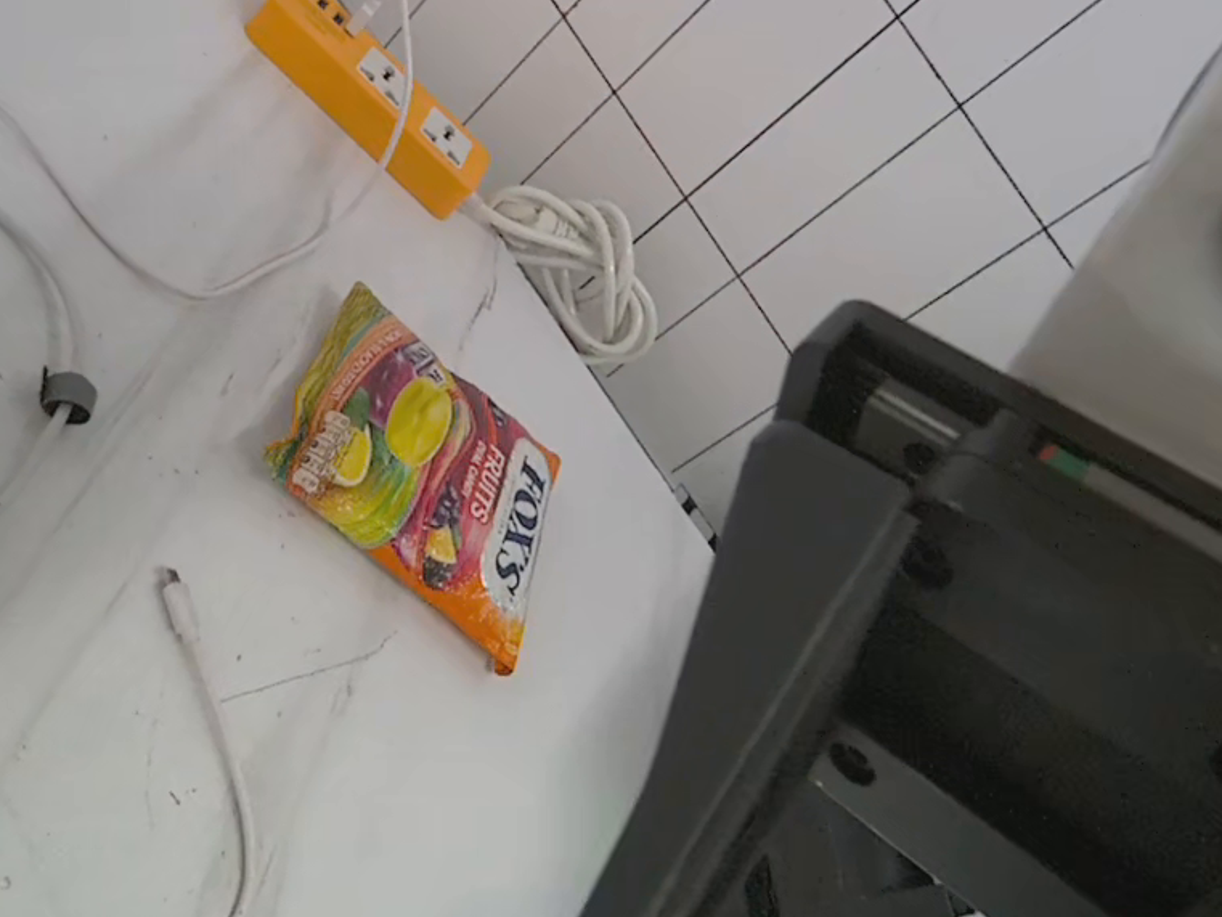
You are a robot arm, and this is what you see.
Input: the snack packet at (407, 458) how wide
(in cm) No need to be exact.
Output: That'd be about 14 centimeters.
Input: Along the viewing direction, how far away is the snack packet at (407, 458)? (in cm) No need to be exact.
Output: Its depth is about 50 centimeters.
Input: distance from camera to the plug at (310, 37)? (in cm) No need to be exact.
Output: Roughly 61 centimeters.
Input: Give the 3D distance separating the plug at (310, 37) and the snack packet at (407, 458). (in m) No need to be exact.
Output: I get 0.25 meters.
